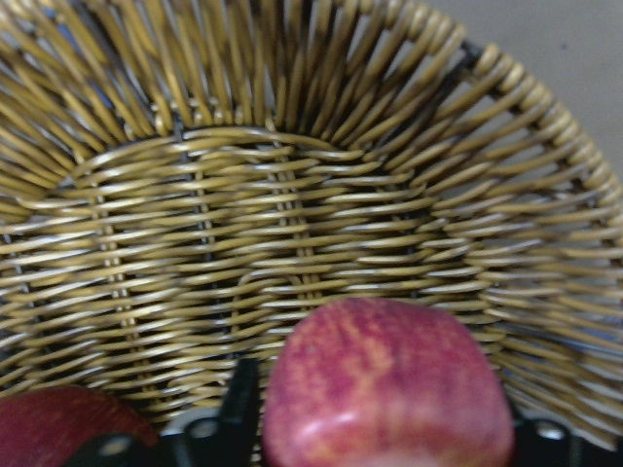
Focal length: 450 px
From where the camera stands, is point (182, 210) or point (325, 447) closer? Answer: point (325, 447)
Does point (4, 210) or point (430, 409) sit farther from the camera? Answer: point (4, 210)
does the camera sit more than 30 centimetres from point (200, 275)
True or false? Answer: false
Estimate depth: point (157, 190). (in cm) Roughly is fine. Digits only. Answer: 14
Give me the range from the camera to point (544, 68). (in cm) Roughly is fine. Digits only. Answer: 14
